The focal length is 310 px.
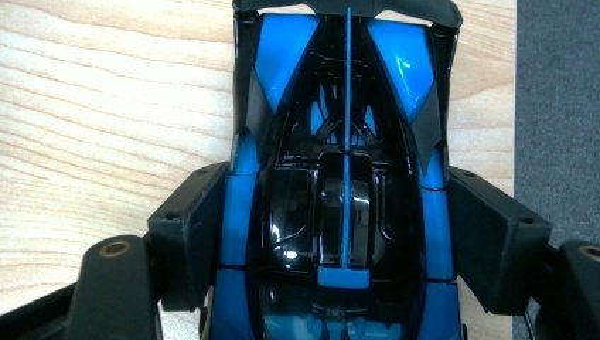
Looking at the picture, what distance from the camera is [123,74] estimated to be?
123 mm

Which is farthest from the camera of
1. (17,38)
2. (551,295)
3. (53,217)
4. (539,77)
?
(539,77)

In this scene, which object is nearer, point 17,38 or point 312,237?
point 312,237

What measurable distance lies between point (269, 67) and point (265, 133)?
0.059 ft

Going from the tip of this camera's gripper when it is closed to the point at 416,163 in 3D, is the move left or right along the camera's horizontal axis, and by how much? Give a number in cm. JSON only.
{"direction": "right", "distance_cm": 2.1}

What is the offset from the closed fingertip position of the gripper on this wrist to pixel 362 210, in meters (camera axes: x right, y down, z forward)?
(0.007, 0.002, -0.036)

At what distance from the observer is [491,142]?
11.5cm

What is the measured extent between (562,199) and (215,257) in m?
0.909

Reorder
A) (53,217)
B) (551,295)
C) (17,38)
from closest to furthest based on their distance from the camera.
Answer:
(551,295) < (53,217) < (17,38)

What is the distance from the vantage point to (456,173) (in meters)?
0.082

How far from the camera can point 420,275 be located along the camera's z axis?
0.075 metres

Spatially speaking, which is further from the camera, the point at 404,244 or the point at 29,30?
the point at 29,30

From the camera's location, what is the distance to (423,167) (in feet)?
0.254

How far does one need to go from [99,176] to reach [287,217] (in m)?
0.078

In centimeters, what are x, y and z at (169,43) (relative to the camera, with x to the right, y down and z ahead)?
(-5.4, -5.3, 12.7)

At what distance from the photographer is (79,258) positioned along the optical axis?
0.102m

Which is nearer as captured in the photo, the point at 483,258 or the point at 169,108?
the point at 483,258

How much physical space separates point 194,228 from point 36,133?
9.6 centimetres

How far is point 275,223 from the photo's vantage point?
3.04 inches

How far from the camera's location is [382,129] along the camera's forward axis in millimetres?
81

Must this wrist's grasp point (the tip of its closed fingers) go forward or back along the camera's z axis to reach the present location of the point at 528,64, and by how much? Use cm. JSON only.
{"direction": "forward", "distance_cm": 70.6}

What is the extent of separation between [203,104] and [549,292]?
0.117 m

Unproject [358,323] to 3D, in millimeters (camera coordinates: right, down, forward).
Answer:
(15, 37, 74)

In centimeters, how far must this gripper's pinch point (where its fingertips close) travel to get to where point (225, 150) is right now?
3.9

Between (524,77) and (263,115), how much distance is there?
977 millimetres

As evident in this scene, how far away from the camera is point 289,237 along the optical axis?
0.076 metres

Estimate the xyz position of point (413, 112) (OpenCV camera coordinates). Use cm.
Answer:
(2.9, -1.5, 7.8)
